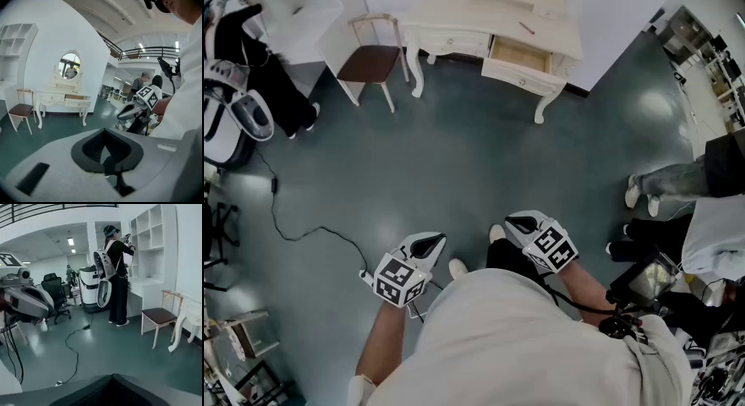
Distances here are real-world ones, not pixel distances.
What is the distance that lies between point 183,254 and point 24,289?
66.87 inches

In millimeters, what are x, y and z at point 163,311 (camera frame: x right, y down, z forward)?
(826, 67, 1318)

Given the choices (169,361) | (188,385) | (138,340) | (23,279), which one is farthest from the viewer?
(138,340)

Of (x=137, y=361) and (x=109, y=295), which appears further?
(x=109, y=295)

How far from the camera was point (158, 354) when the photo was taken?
1103 mm

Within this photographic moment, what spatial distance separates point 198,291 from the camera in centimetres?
105.9

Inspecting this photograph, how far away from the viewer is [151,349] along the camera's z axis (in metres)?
1.205

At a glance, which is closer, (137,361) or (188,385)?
(188,385)

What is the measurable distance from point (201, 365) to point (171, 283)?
115.0 centimetres

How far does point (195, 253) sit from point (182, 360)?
1.303m

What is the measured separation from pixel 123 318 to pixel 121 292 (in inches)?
17.90

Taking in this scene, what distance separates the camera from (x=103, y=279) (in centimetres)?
178.6

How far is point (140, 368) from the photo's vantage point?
985 millimetres

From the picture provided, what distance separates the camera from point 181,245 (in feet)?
3.886

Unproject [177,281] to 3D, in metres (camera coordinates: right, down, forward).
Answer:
(1.091, -0.377, 1.385)

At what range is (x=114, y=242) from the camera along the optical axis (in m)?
1.513

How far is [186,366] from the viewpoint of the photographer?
2.785 ft

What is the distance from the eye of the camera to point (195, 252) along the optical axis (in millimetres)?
1008

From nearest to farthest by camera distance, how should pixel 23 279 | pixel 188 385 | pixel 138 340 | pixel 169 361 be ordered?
1. pixel 23 279
2. pixel 188 385
3. pixel 169 361
4. pixel 138 340

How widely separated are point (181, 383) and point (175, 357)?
34.9 cm

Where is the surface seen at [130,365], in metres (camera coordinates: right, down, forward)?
(0.319, 0.664, 1.048)

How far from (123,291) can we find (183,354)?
1240 mm

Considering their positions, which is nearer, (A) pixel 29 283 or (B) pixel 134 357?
(A) pixel 29 283
